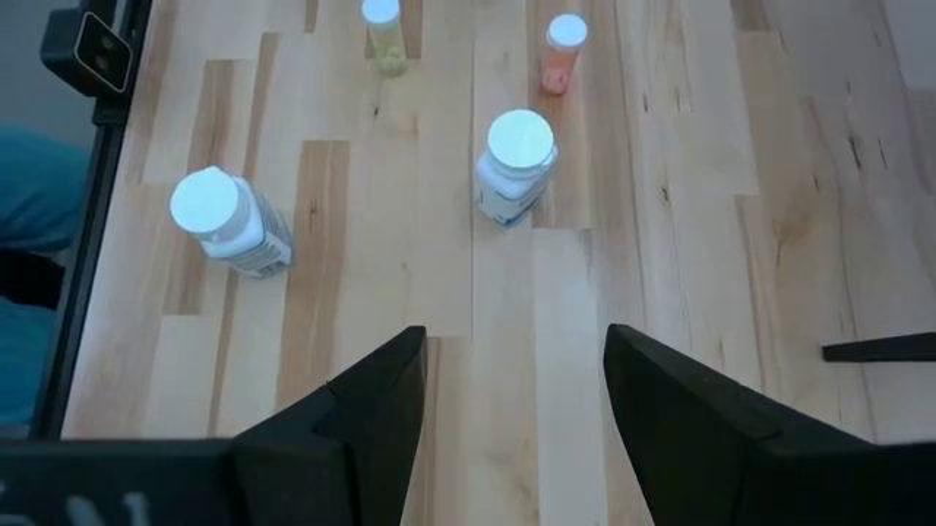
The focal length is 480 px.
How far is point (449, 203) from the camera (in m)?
0.356
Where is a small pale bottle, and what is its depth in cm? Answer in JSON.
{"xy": [385, 50], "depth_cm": 35.6}
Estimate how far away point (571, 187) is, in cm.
35.9
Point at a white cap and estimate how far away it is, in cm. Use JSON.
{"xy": [566, 34], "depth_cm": 32.4}
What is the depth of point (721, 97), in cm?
38.0
